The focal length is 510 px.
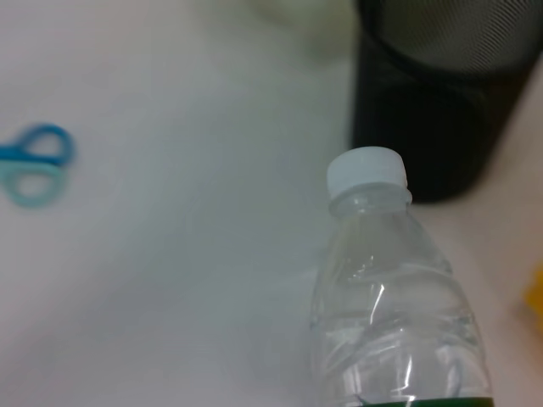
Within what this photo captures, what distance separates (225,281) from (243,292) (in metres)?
0.012

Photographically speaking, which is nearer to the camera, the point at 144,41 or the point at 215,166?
the point at 215,166

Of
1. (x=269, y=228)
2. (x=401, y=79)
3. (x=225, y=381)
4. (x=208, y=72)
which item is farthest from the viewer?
(x=208, y=72)

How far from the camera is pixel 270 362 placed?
255 mm

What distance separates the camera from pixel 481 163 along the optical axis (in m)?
0.259

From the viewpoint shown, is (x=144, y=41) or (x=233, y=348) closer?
(x=233, y=348)

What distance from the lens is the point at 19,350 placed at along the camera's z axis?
0.883 feet

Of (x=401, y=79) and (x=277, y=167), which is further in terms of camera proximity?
(x=277, y=167)

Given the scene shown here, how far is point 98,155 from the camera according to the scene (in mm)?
323

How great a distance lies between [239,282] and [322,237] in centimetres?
5.2

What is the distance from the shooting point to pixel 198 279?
27.9 centimetres

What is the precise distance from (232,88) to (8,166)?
148mm

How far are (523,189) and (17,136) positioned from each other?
0.310 metres

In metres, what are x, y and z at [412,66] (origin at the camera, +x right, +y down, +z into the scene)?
(0.056, -0.057, 0.213)

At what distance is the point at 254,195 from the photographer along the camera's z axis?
0.985 feet

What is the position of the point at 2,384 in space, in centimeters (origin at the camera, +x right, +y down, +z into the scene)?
(-13.9, 9.1, 26.1)

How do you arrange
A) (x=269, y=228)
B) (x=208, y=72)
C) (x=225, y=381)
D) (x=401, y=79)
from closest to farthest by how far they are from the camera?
(x=401, y=79), (x=225, y=381), (x=269, y=228), (x=208, y=72)

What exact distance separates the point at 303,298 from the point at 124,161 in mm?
142

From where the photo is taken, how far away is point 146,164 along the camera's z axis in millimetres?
317

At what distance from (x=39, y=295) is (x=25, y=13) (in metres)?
0.229

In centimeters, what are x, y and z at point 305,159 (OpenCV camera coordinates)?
(1.7, -2.7, 30.9)

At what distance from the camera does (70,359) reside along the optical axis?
0.264 m

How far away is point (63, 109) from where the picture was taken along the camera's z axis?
34.3 cm
